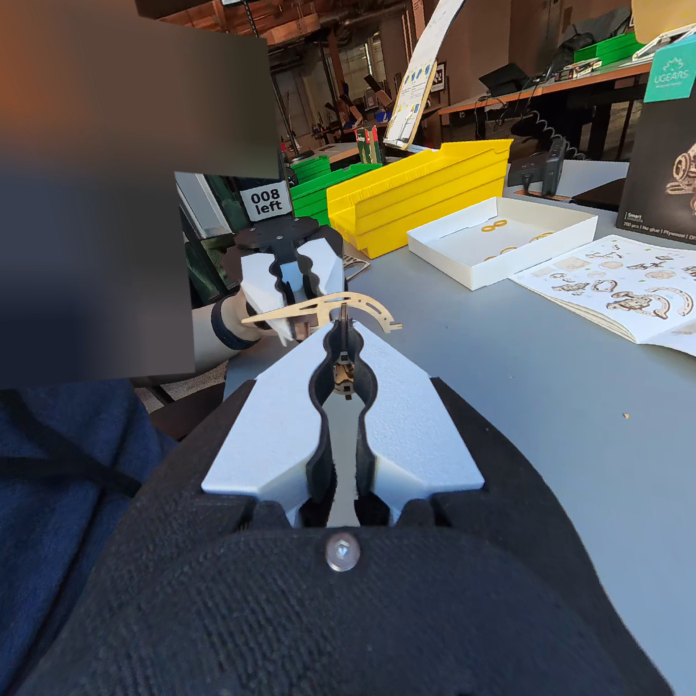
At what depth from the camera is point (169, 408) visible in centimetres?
48.8

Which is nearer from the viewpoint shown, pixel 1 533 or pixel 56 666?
pixel 56 666

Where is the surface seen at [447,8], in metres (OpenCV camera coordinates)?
(0.301, -1.033, 0.887)

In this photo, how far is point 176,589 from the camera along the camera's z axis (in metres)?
0.046

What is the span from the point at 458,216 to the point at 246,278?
430 millimetres

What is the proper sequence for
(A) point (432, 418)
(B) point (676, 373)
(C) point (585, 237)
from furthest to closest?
(C) point (585, 237) → (B) point (676, 373) → (A) point (432, 418)

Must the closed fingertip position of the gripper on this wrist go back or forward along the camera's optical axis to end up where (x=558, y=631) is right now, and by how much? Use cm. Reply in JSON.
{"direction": "back", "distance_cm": 11.2}

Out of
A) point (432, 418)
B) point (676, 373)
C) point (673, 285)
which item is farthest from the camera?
point (673, 285)

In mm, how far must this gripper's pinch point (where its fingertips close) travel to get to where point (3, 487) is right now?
202

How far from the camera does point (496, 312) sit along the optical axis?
0.321m

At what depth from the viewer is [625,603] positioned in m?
0.137

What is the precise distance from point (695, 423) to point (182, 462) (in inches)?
11.18

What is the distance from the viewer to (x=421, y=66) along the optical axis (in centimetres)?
95.3

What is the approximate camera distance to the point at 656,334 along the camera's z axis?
24.0 cm

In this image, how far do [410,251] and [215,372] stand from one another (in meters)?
1.427

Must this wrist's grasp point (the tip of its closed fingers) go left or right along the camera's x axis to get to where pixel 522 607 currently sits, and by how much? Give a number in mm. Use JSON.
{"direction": "right", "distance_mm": 28}

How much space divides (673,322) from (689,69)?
23.1cm

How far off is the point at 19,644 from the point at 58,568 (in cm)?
2.9

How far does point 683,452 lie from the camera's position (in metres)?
0.175

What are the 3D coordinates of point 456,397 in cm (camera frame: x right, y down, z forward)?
(3.3, 1.5, 8.8)

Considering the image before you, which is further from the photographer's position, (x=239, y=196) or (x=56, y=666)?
(x=239, y=196)

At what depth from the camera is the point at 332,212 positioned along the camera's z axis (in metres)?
0.645

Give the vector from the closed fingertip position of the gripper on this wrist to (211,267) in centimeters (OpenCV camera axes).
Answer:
(-35.1, -19.5, 60.2)

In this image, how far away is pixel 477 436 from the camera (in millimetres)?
76

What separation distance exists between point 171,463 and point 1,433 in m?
0.195

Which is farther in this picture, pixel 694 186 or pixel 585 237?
pixel 585 237

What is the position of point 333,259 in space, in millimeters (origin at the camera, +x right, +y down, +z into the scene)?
(-10, -62, 205)
